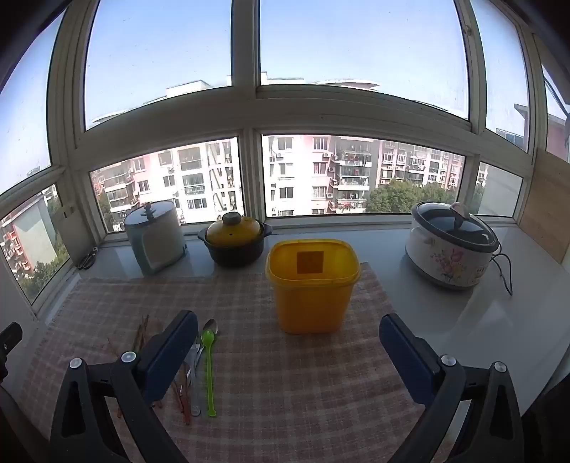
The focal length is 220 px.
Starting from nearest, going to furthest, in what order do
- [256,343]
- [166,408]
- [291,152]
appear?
1. [166,408]
2. [256,343]
3. [291,152]

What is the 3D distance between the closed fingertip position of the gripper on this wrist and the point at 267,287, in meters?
0.371

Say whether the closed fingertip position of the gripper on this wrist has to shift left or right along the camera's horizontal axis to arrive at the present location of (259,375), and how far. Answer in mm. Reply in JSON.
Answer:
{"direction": "left", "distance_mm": 46}

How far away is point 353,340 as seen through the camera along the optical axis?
0.362 m

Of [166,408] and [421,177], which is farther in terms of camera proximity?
[421,177]

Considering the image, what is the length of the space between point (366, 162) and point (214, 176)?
49.9 cm

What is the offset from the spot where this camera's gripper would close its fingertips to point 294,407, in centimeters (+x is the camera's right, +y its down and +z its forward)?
(0.9, 20.0, 13.3)

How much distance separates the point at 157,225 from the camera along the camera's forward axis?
498 millimetres

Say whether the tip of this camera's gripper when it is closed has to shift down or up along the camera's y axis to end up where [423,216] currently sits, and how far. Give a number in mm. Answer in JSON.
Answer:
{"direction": "up", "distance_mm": 120}

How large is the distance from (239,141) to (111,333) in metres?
0.600

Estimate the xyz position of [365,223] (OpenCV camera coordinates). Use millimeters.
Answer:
(278, -87, 742)

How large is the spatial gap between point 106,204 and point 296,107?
788 millimetres

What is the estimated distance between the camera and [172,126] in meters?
0.494

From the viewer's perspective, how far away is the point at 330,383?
0.294m

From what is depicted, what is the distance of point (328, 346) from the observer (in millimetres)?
357

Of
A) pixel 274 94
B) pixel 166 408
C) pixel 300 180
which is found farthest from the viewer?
pixel 300 180

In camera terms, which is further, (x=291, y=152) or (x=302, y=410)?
(x=291, y=152)

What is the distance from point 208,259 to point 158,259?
0.147 meters

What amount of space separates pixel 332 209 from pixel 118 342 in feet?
2.445

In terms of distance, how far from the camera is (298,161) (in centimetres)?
64.8

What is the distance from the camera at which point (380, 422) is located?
223 mm

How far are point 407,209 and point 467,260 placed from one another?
17.54 inches

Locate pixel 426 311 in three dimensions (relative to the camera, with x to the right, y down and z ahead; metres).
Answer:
(0.309, 0.141, 0.401)

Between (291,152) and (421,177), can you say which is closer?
(291,152)

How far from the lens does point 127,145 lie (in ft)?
1.633

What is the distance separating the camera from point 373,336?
365 mm

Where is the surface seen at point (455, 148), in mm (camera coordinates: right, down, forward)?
(628, -371, 577)
